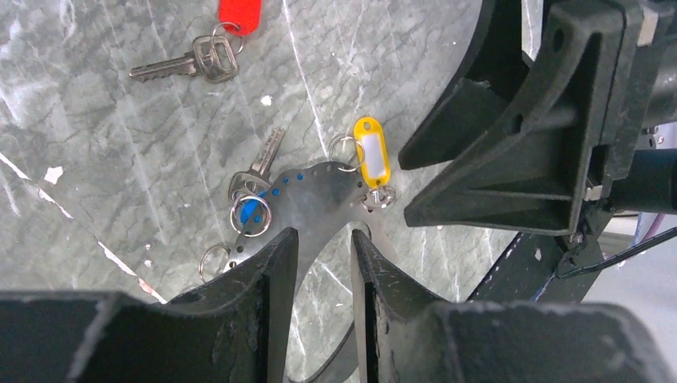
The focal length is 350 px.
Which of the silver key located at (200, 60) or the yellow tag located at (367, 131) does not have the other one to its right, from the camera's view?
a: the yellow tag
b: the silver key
a: the yellow tag

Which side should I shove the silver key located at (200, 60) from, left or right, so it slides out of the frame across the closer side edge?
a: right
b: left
a: right

